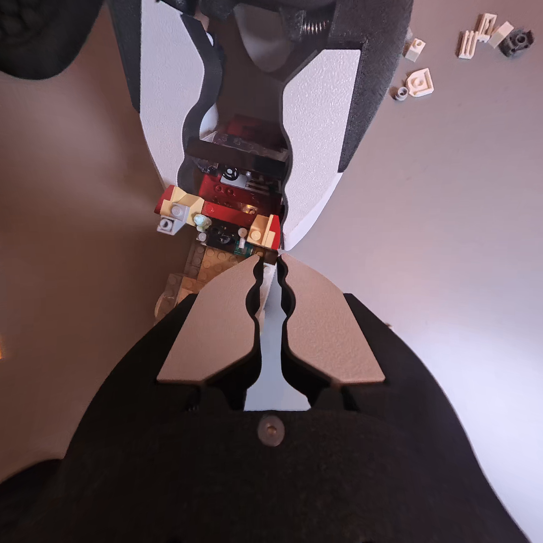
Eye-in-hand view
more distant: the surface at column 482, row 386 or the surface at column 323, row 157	The surface at column 482, row 386
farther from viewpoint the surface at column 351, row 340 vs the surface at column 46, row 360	The surface at column 46, row 360
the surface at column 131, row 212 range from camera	17.8 centimeters
